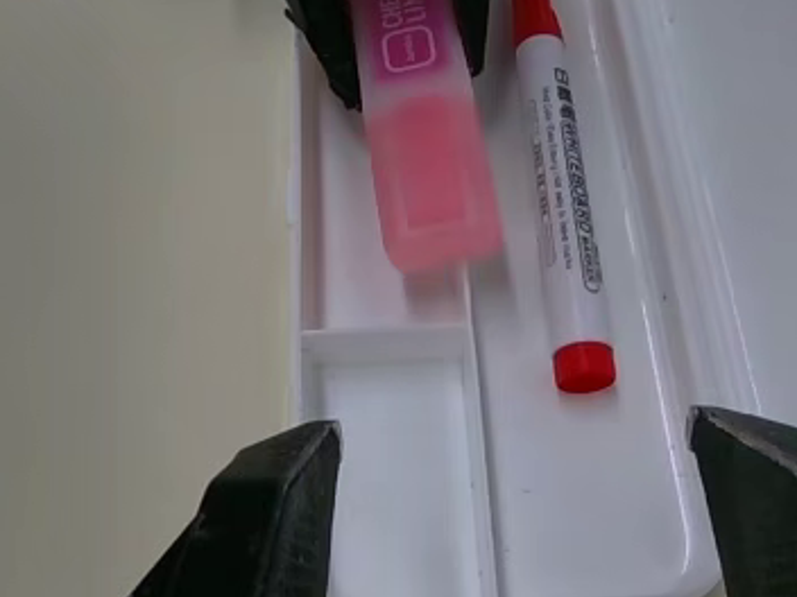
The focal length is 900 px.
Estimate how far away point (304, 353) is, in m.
0.205
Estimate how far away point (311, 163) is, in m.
0.225
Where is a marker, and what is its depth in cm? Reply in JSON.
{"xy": [571, 270], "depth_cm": 21.0}
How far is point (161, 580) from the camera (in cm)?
7.1
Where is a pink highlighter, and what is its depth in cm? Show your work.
Position in the image: (422, 118)
Opposite edges: (361, 76), (463, 58)
Span in pixels = sqrt((463 - 361)**2 + (76 - 58)**2) = 104 px
Actual span ~ 2.5 cm
Depth = focal length * actual span / span in pixels = 900 * 2.5 / 104 = 21.6 cm
